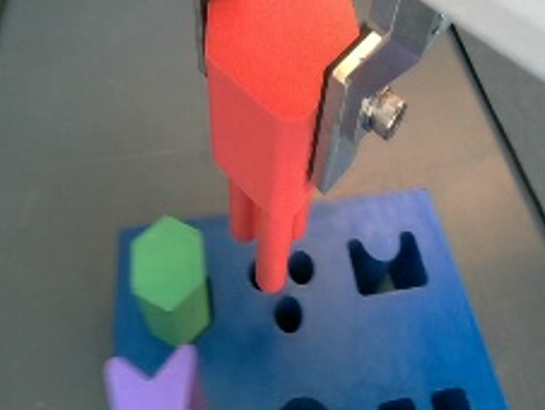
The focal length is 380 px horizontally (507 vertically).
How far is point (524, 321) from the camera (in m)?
0.294
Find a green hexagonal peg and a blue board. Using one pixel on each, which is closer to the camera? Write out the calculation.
Green hexagonal peg: pixel (167, 266), depth ≈ 19.6 cm
Blue board: pixel (379, 346), depth ≈ 23.3 cm
Compare the depths: 19.6 < 23.3
Answer: green hexagonal peg
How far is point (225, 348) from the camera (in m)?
0.229
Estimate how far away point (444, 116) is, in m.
0.386
